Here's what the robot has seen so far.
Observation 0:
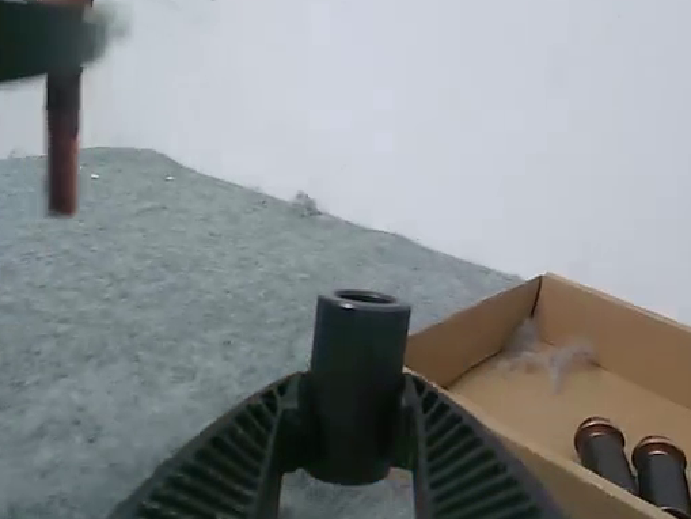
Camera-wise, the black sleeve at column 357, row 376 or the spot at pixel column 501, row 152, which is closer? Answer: the black sleeve at column 357, row 376
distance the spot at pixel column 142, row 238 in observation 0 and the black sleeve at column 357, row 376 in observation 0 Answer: approximately 15.0 inches
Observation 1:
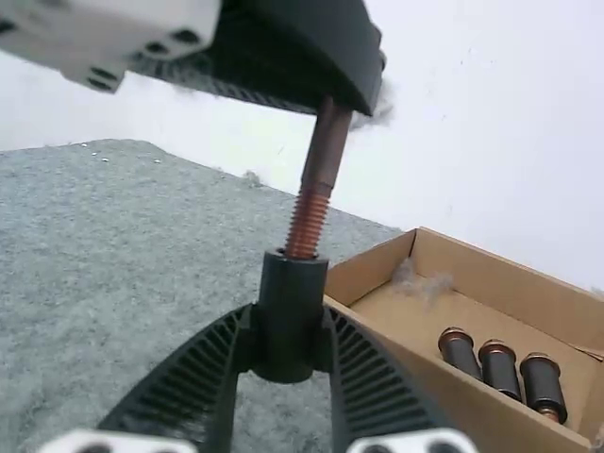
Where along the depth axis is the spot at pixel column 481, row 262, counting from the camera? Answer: approximately 14.2 inches
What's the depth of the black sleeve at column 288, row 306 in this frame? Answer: approximately 4.5 inches
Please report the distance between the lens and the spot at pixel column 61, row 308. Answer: approximately 11.1 inches
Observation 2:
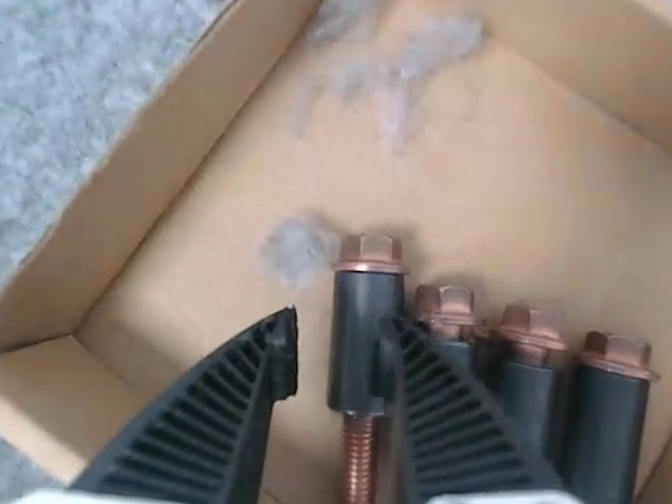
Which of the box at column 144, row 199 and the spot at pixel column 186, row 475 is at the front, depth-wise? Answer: the spot at pixel column 186, row 475
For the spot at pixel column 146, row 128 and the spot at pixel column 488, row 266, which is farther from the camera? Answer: the spot at pixel column 488, row 266
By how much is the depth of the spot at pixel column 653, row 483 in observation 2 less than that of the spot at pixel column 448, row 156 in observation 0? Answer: 13.4 inches
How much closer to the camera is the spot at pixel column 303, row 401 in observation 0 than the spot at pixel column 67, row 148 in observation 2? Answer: 2.7 inches
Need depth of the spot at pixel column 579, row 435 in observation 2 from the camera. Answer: approximately 6.4 inches
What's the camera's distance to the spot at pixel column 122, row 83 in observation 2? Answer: approximately 7.6 inches
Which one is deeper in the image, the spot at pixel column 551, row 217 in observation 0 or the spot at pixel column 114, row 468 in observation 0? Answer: the spot at pixel column 551, row 217 in observation 0
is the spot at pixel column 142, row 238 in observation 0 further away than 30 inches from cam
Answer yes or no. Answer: no
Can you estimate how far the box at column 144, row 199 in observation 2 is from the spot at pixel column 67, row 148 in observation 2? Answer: approximately 1.5 inches
